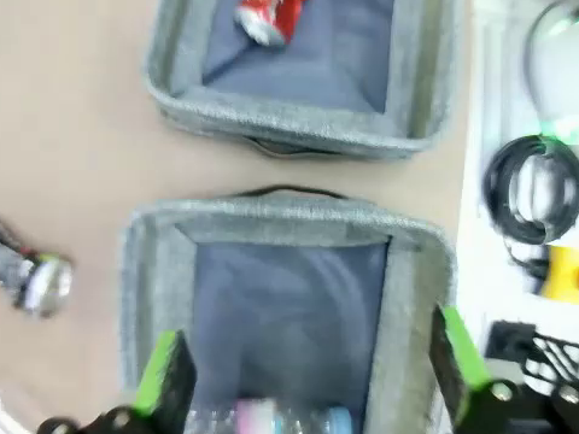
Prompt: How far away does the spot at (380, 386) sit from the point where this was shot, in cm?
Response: Maybe 35.7 cm.

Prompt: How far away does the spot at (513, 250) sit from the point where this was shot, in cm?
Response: Maybe 53.9 cm.

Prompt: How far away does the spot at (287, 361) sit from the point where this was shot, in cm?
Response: Maybe 36.3 cm.

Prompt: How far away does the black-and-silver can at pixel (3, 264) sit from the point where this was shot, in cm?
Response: Maybe 30.0 cm.

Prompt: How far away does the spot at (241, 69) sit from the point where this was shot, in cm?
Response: Maybe 35.7 cm.

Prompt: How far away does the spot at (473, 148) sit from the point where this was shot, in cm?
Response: Maybe 53.0 cm.

